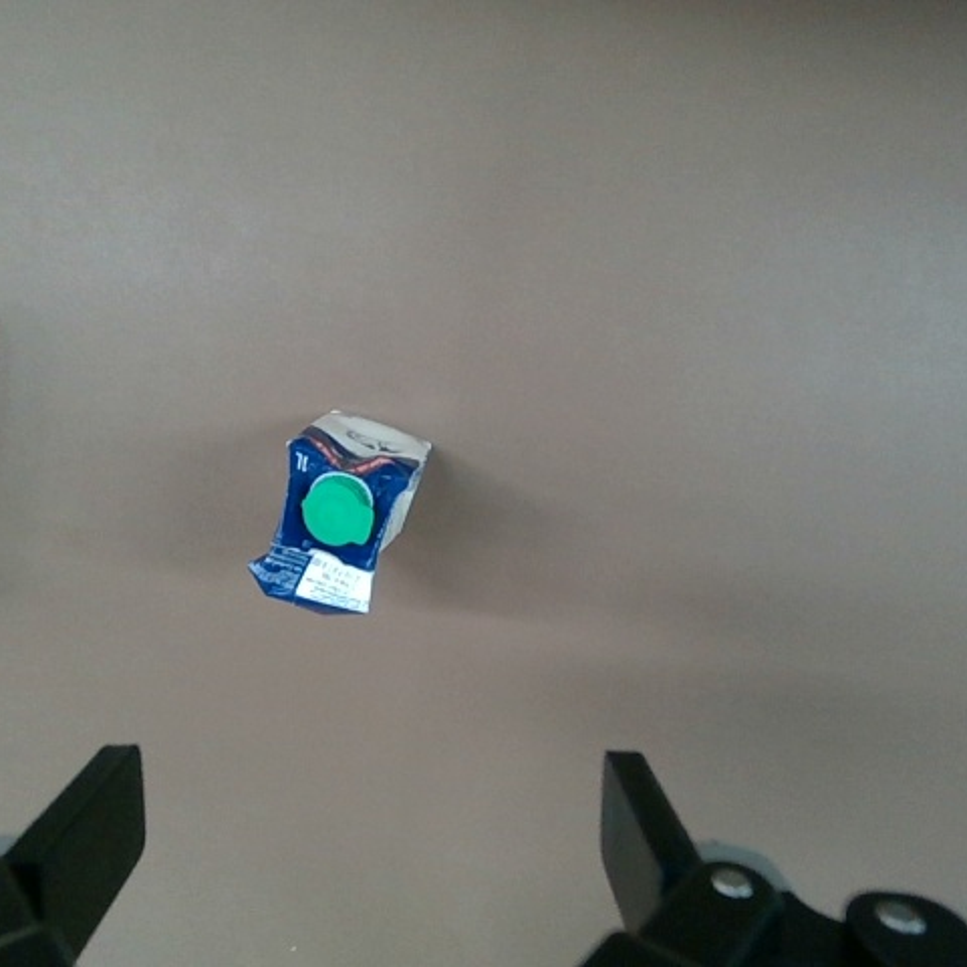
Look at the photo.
The gripper's remaining advance to be level with the blue carton at pixel column 353, row 468 is 8.8 in.
The sideways and vertical offset from the gripper's axis to the blue carton at pixel column 353, row 468 is 1.0 in left and 1.7 in up.
